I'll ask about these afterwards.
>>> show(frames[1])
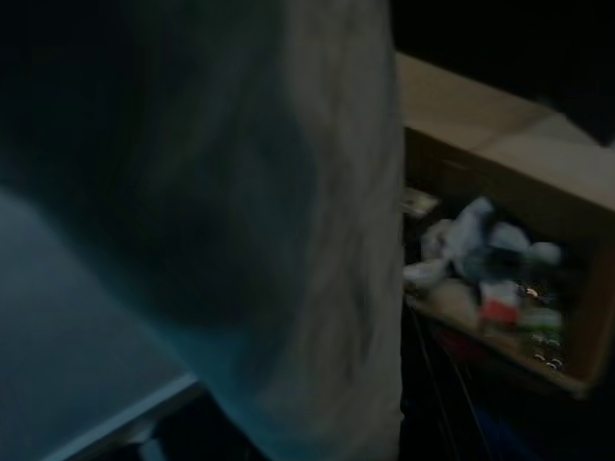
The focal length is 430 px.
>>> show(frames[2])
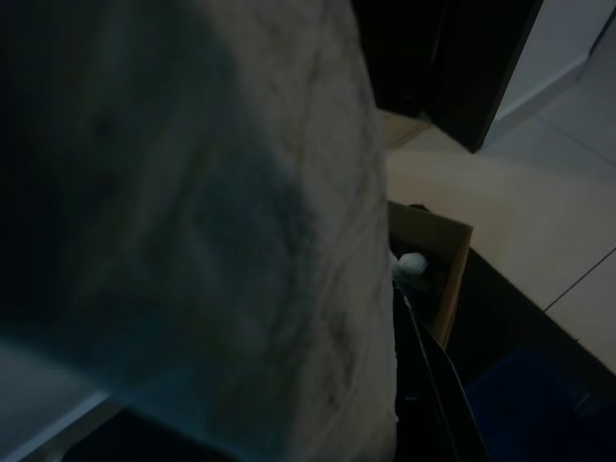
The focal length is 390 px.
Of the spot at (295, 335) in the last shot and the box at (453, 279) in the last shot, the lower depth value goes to the spot at (295, 335) in the last shot.
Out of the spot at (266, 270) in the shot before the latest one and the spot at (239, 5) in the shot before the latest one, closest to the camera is the spot at (239, 5) in the shot before the latest one.
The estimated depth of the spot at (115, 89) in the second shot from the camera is 53 mm.
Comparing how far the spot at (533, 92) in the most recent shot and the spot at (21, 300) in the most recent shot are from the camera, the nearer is the spot at (21, 300) in the most recent shot.
